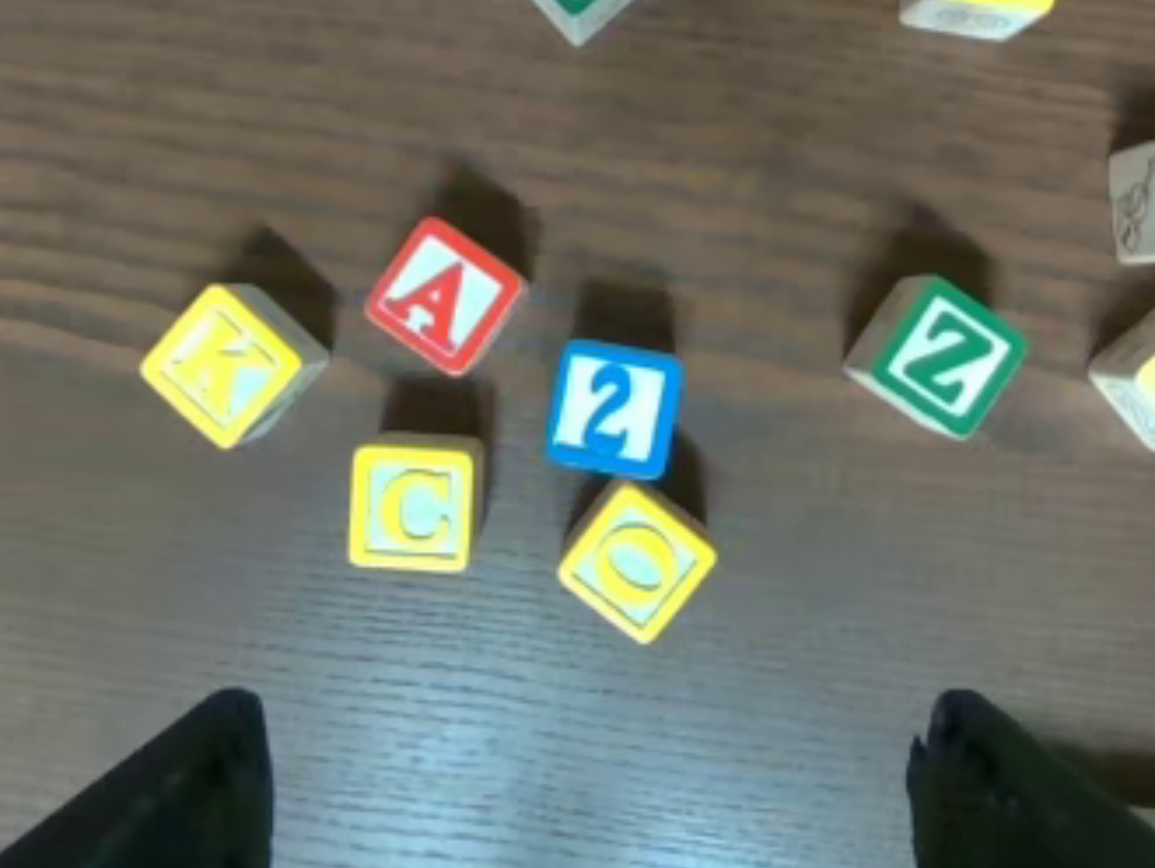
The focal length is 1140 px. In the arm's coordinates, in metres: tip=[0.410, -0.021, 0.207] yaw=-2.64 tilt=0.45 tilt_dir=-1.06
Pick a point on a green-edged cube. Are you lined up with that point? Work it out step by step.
Green-edged cube: at (936, 358)
Going straight down, the gripper lands at: (578, 473)
Offset right in the image ≈ 0.086 m
Offset up in the image ≈ 0.033 m
Image right, in the arm's axes = (cos(yaw), sin(yaw)) = (cos(-2.64), sin(-2.64)) = (-0.877, -0.481)
Image up, in the arm's axes = (-sin(yaw), cos(yaw)) = (0.481, -0.877)
Move = offset right × image right + offset up × image up = 0.086 × (-0.877, -0.481) + 0.033 × (0.481, -0.877) = (-0.060, -0.070) m
Target = tip + move = (0.410, -0.021) + (-0.060, -0.070) = (0.350, -0.091) m
Length of the move = √((-0.060)² + (-0.070)²) = 0.092 m
Lined up (within 0.02 m)? 0.092 ≥ 0.02, so no
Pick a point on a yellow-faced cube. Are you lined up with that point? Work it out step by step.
Yellow-faced cube: at (638, 551)
Going straight down, the gripper lands at: (578, 473)
Offset right in the image ≈ 0.016 m
Offset up in the image ≈ -0.015 m
Image right, in the arm's axes = (cos(yaw), sin(yaw)) = (cos(-2.64), sin(-2.64)) = (-0.877, -0.481)
Image up, in the arm's axes = (-sin(yaw), cos(yaw)) = (0.481, -0.877)
Move = offset right × image right + offset up × image up = 0.016 × (-0.877, -0.481) + (-0.015) × (0.481, -0.877) = (-0.021, 0.005) m
Target = tip + move = (0.410, -0.021) + (-0.021, 0.005) = (0.389, -0.016) m
Length of the move = √((-0.021)² + 0.005²) = 0.022 m
Lined up (within 0.02 m)? 0.022 ≥ 0.02, so no
